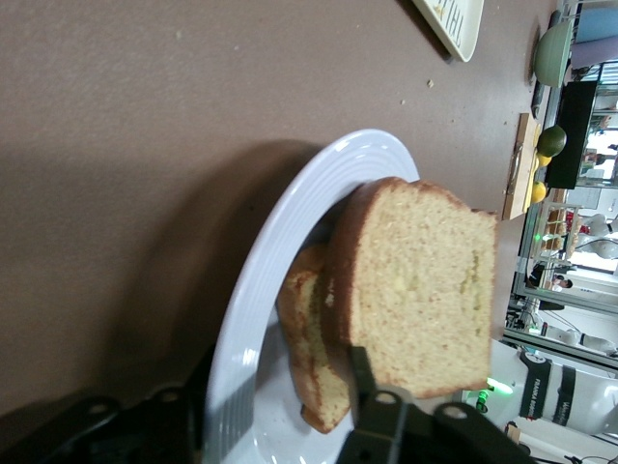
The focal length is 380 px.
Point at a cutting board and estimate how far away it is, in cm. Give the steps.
Location: (522, 169)
Opposite edges: (514, 216), (530, 114)
Size in pixels = sqrt((530 - 514)**2 + (216 - 114)**2) = 103 px
Actual size ~ 24.8 cm
Distance = focal length * actual size / size in pixels = 380 * 24.8 / 103 = 91.5 cm
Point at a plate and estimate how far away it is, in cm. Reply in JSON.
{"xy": [454, 19], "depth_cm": 33.9}
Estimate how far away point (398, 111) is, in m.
0.285
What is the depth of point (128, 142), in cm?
11.9
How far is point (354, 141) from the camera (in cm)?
16.7
